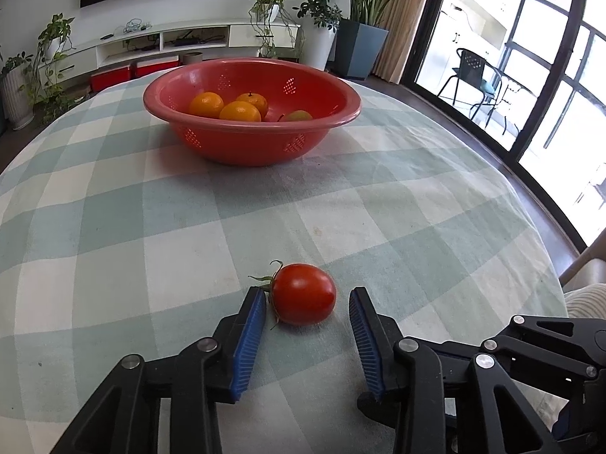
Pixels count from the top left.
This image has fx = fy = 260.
the red tomato real width (mm) = 29
foreground pick, the red tomato vs the red bowl = red tomato
est. distance the red tomato located at <304, 292> to the red bowl located at <290, 87> (mm) = 253
